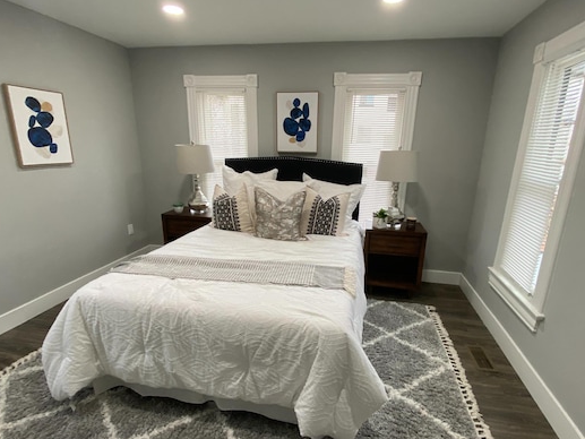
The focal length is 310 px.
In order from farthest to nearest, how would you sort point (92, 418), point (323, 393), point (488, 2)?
1. point (488, 2)
2. point (92, 418)
3. point (323, 393)

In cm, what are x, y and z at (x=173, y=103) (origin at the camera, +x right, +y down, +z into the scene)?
(-133, -130, 358)

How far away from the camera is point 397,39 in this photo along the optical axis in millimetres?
2961

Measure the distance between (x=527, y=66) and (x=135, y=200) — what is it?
13.3 feet

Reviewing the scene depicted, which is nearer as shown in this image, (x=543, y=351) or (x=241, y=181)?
(x=543, y=351)

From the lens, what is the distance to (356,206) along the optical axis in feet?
10.4

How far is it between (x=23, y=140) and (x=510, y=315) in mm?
3955

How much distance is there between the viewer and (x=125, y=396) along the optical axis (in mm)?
1820

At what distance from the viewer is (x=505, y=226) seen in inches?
93.9

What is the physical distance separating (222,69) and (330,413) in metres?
3.33

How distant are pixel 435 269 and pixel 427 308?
2.37 ft

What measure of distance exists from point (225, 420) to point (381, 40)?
3.35m

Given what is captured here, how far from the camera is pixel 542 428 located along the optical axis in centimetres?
158

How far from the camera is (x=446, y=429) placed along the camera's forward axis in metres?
1.57

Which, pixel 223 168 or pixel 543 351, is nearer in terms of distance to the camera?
pixel 543 351

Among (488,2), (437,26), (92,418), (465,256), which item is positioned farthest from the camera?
(465,256)

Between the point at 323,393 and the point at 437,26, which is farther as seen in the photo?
the point at 437,26

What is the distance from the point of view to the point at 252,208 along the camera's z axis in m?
2.84

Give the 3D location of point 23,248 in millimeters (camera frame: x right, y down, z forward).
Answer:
(-2190, 240, 2598)

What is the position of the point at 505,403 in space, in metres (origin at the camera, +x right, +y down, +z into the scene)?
(1.26, 1.09, 1.74)

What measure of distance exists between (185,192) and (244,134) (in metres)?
1.03

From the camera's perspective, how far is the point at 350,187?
3009mm

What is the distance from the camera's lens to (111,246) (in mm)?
3498
